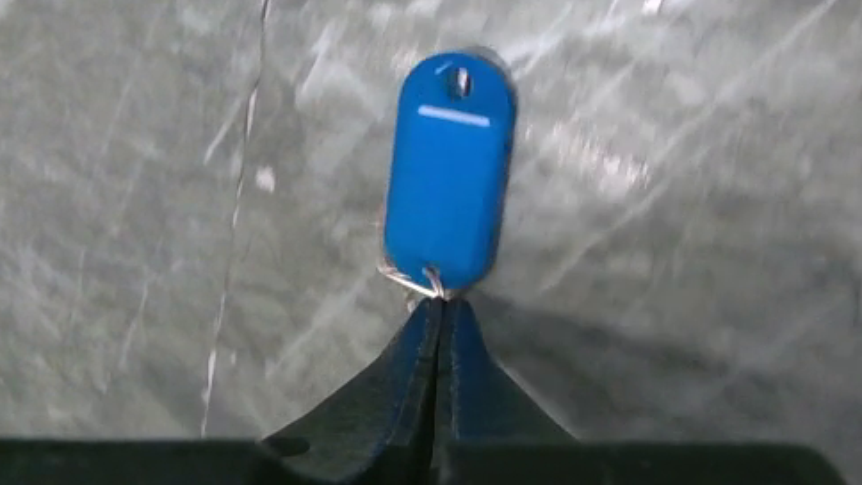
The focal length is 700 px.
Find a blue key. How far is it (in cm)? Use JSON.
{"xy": [449, 170], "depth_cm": 13.7}
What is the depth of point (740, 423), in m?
0.13
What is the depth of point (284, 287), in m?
0.18
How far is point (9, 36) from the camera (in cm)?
22.3
